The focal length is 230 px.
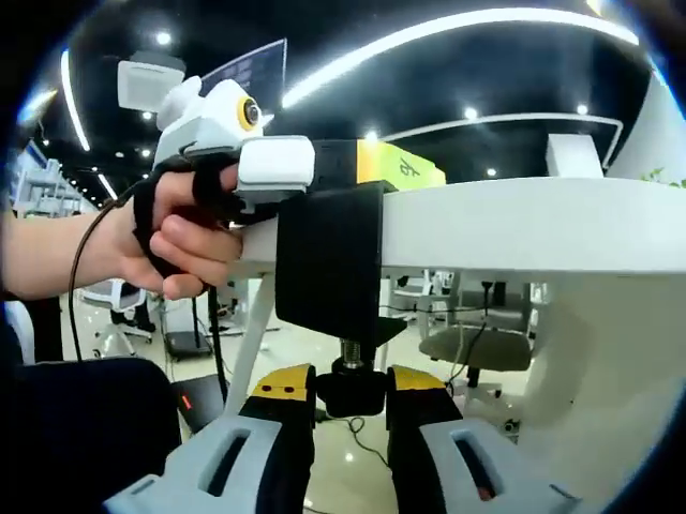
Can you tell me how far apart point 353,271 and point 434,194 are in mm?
35

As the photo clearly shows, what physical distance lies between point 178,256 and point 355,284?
0.369 feet

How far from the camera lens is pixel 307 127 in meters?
3.20

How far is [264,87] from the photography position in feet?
2.01

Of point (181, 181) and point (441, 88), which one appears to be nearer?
point (181, 181)

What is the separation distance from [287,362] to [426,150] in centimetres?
370.6

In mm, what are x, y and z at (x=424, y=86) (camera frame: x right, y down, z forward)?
(903, -2183, 2146)

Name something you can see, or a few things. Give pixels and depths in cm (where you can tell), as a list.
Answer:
- chair (472,349)
- black knob (349,390): 9.0 cm
- black clamp fixture (327,257): 7.8 cm
- white desk leg (252,343): 59.6 cm

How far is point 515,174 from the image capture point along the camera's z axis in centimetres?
327.4

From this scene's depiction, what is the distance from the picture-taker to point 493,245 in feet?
0.17

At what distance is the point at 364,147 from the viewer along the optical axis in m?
0.09

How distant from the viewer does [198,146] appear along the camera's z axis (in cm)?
8.4

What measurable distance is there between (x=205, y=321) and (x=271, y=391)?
2252 millimetres

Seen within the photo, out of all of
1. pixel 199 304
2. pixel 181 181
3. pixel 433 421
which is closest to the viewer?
pixel 433 421

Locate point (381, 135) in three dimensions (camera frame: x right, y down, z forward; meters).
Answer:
(0.443, -1.991, 3.264)

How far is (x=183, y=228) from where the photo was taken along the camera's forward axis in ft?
0.33

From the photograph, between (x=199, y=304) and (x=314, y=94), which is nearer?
(x=199, y=304)

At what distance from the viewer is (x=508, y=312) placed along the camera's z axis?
96.7cm
